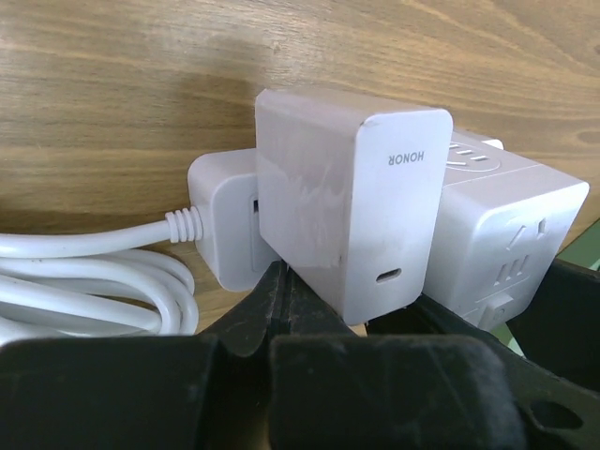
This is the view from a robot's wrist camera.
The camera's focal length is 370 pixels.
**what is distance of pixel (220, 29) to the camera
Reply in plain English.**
Relative to the camera, pixel (220, 29) sits at a depth of 13.2 cm.

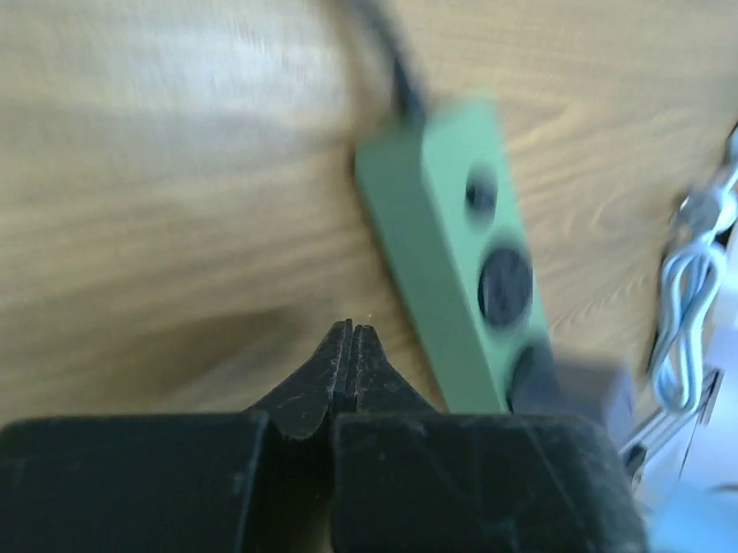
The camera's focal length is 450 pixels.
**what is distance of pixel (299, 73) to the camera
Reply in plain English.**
Relative to the camera, pixel (299, 73) sits at a depth of 13.7 cm.

